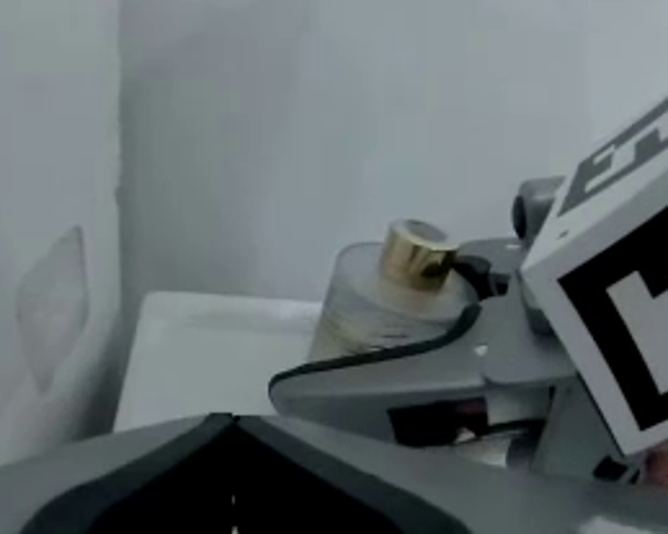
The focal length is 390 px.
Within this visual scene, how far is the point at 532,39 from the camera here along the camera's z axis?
0.806 feet

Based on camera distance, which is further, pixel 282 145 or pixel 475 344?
pixel 282 145

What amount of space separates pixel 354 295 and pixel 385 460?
0.087 meters

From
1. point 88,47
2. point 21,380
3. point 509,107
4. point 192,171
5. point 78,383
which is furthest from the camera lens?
point 509,107

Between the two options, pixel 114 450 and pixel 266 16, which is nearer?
pixel 114 450

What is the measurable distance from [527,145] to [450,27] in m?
0.108

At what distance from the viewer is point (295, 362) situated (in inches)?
8.29

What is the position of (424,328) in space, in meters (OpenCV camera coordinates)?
(0.036, 0.025, 0.161)

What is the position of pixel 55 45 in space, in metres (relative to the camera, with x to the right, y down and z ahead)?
(-0.087, -0.073, 0.092)

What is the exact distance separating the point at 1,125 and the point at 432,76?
236mm

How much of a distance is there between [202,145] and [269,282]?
4.07 inches

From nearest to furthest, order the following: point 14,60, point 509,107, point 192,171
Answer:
point 14,60, point 192,171, point 509,107

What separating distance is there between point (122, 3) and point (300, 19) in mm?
98

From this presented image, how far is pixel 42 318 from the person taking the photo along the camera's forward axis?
107 millimetres

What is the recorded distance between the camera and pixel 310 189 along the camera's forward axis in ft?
0.798

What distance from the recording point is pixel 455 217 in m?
0.289

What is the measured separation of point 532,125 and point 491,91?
47 mm

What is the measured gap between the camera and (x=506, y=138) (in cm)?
27.3

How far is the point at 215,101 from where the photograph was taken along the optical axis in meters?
0.199

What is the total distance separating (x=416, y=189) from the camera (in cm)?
26.8

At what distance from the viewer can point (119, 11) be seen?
0.155 metres

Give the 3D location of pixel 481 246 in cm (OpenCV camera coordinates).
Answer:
(7.6, -1.0, 20.4)

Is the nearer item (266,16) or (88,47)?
(88,47)
